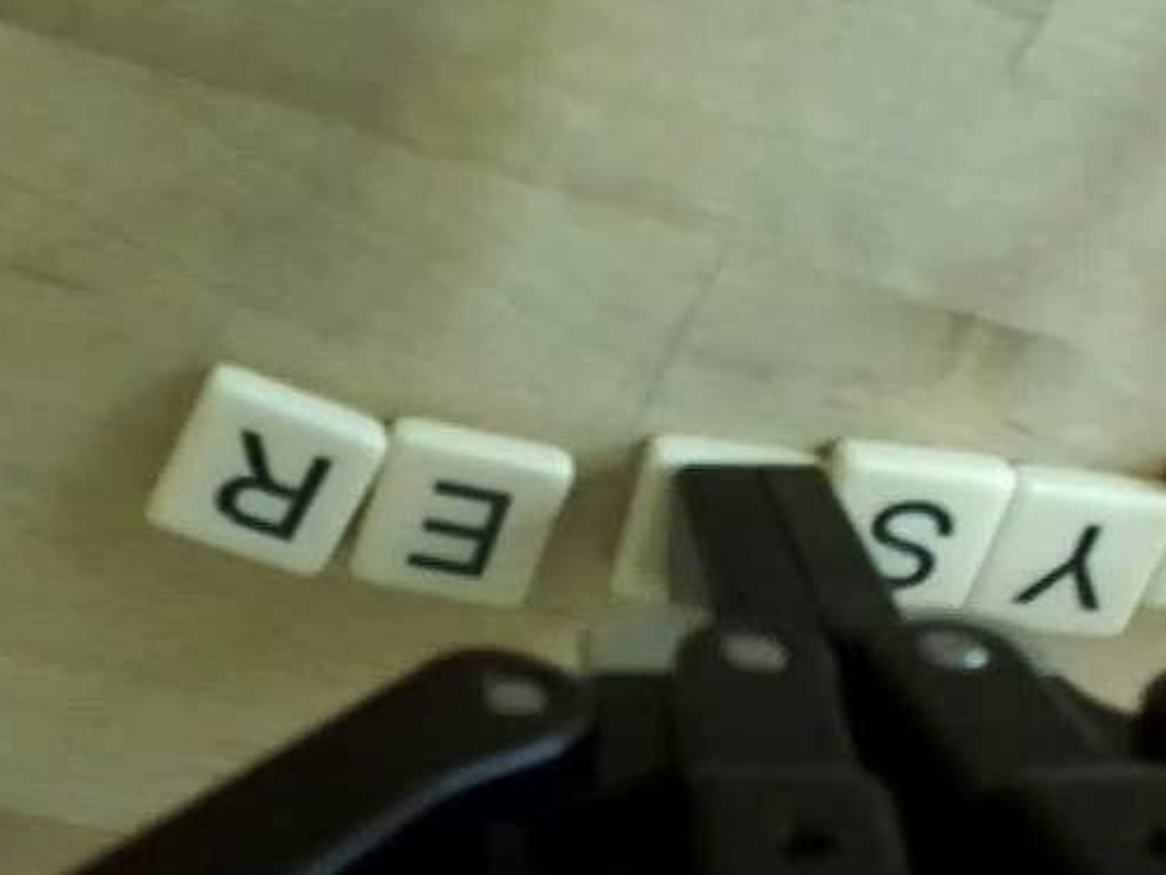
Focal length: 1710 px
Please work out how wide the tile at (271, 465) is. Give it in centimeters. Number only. 1.9
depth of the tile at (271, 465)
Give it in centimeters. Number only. 16.6
